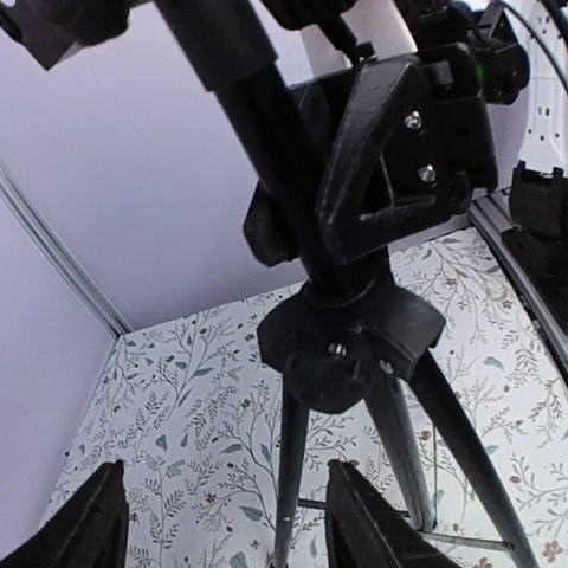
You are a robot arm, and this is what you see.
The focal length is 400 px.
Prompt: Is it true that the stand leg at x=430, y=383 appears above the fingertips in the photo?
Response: Yes.

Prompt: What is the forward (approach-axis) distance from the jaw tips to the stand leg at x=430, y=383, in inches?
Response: 1.3 inches.

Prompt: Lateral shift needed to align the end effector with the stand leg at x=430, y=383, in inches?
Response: Right 2.7 inches.

